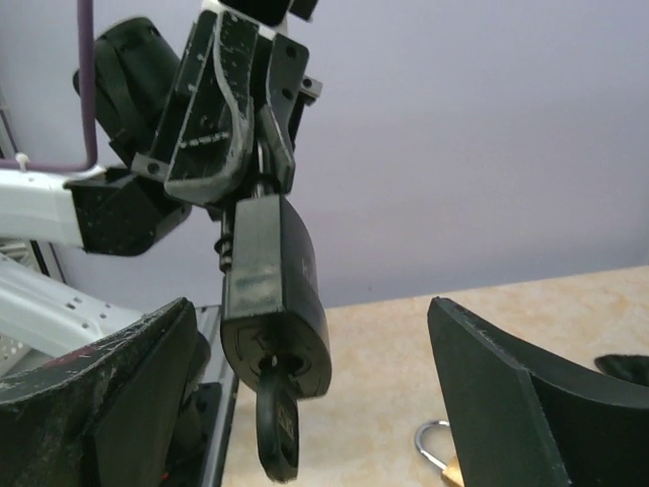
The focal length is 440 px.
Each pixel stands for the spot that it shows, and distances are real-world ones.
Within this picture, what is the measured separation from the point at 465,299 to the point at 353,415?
11.36 inches

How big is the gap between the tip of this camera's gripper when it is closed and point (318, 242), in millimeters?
577

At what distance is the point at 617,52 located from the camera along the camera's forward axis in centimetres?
63.9

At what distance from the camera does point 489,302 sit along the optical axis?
2.180 ft

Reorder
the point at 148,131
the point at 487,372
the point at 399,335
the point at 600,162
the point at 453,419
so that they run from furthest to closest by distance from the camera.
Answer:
the point at 600,162 → the point at 399,335 → the point at 148,131 → the point at 453,419 → the point at 487,372

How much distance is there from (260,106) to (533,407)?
17.4cm

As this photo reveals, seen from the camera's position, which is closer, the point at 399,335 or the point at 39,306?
the point at 39,306

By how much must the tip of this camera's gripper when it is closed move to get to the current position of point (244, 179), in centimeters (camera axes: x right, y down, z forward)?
(-2.8, -4.6, 1.9)

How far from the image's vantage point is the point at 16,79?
1.965 feet

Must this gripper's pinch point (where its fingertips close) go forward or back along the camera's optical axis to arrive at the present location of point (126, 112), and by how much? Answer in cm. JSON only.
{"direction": "forward", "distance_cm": 14.6}

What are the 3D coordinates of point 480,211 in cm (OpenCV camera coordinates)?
(25.7, -5.3, 72.1)

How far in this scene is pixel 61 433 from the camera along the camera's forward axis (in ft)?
0.234

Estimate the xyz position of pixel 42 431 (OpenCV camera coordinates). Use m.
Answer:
(-0.043, 0.029, 0.066)

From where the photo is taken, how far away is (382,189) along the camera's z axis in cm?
69.8

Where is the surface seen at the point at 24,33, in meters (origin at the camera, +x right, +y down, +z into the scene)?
(-0.396, -0.277, 0.578)

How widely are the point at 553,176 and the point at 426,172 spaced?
0.689 ft

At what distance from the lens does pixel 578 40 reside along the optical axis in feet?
2.067

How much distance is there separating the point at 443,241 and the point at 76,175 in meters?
0.562

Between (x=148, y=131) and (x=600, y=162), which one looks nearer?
(x=148, y=131)

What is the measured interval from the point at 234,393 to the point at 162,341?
471mm

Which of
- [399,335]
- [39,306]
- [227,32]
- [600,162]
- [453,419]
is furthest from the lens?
[600,162]

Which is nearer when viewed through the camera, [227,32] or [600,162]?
[227,32]

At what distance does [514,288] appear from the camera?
693mm

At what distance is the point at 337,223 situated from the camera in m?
0.715

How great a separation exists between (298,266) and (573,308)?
2.031ft

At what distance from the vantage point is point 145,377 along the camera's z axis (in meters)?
0.106

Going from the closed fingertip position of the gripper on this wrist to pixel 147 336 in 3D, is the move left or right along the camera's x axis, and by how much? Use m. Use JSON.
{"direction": "left", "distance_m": 0.041}
